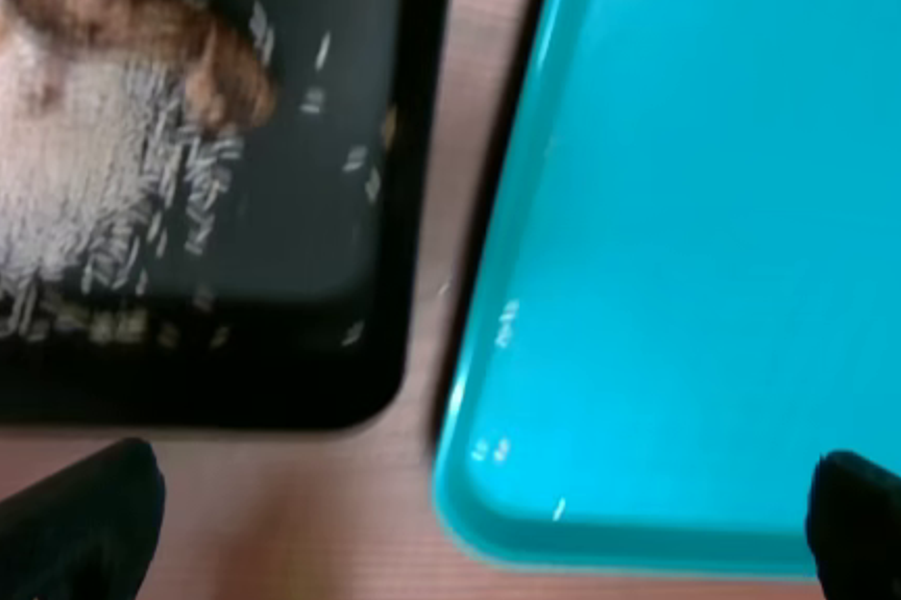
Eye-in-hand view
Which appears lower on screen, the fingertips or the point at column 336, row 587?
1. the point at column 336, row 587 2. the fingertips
1. the point at column 336, row 587
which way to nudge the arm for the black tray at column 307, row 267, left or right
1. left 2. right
1. left
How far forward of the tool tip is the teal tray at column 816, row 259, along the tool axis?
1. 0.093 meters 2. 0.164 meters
2. 0.164 meters
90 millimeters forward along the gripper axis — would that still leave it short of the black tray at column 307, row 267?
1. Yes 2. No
1. Yes
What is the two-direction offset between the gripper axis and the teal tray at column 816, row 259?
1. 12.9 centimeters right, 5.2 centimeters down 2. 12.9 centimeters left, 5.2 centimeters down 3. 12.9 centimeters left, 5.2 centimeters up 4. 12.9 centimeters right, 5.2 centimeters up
1. 12.9 centimeters right, 5.2 centimeters down
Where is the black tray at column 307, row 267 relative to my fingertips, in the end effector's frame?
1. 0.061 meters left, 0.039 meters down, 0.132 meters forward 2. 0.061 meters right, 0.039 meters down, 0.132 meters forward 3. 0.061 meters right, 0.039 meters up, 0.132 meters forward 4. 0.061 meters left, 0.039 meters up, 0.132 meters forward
1. 0.061 meters left, 0.039 meters down, 0.132 meters forward
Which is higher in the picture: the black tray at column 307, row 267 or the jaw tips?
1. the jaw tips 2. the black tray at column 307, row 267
2. the black tray at column 307, row 267
